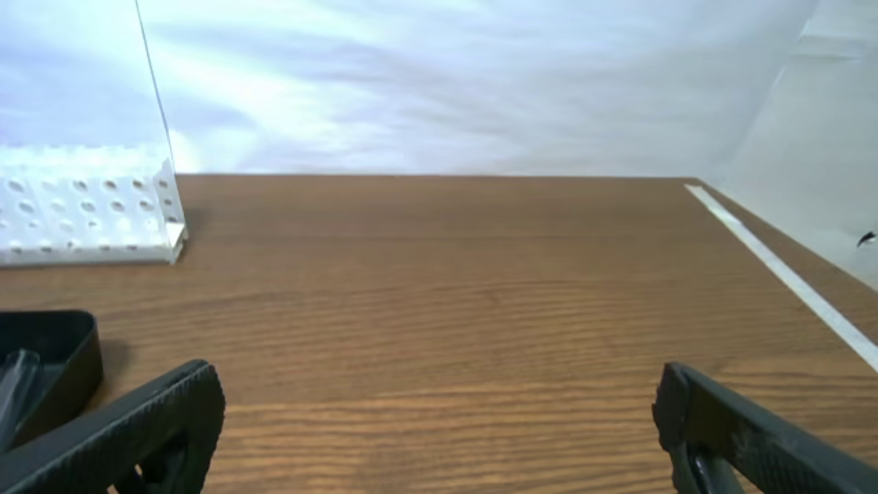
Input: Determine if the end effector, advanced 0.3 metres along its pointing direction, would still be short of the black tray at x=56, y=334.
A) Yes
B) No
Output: B) No
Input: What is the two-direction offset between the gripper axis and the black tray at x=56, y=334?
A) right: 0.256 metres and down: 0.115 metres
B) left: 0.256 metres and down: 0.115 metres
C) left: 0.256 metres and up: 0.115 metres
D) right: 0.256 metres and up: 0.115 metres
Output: B) left: 0.256 metres and down: 0.115 metres
